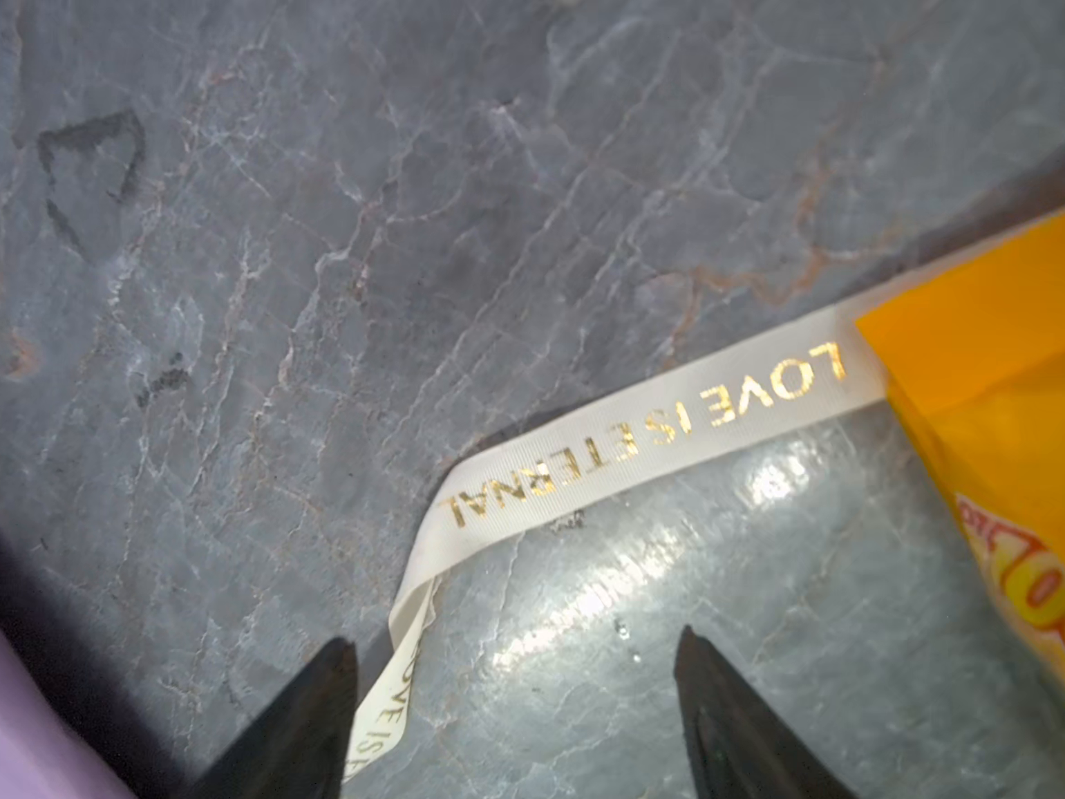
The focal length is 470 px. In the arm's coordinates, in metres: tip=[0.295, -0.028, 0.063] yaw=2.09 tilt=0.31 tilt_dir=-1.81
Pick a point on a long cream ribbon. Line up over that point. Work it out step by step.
Long cream ribbon: pixel (806, 371)
Spot straight below the gripper: (549, 527)
Offset right in the picture: about 0.065 m
Offset up in the picture: about 0.049 m
Picture right, in the arm's axes = (cos(yaw), sin(yaw)) = (cos(2.09), sin(2.09)) = (-0.496, 0.868)
Picture up, in the arm's axes = (-sin(yaw), cos(yaw)) = (-0.868, -0.496)
Move = offset right * picture right + offset up * picture up = 0.065 * (-0.496, 0.868) + 0.049 * (-0.868, -0.496) = (-0.075, 0.032) m
Target = tip + move = (0.295, -0.028) + (-0.075, 0.032) = (0.220, 0.004) m
Distance to move = sqrt((-0.075)^2 + 0.032^2) = 0.082 m
Already lined up (within 0.02 m)? 0.082 >= 0.02, so no
